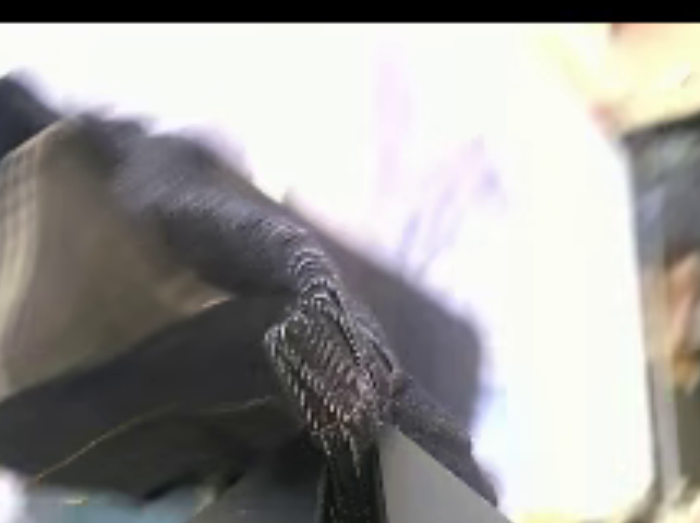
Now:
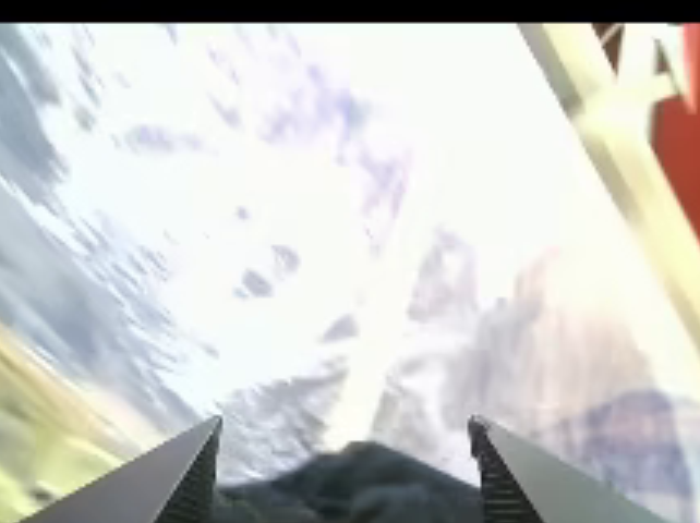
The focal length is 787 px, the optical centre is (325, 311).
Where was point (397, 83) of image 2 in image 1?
out of view
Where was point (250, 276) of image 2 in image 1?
out of view
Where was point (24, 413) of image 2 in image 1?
out of view
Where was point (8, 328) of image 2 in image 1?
out of view
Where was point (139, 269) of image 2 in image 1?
out of view
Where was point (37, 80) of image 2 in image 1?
out of view
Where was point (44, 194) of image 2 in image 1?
out of view
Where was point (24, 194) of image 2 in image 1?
out of view
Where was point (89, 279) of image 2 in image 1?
out of view
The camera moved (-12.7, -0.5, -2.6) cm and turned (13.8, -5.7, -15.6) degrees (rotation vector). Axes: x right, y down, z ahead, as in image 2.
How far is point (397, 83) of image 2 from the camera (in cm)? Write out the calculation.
Match in image 1: out of view, so can't triangulate
Depth: about 54.1 cm
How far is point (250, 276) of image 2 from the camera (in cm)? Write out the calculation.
Match in image 1: out of view, so can't triangulate
Depth: about 39.9 cm
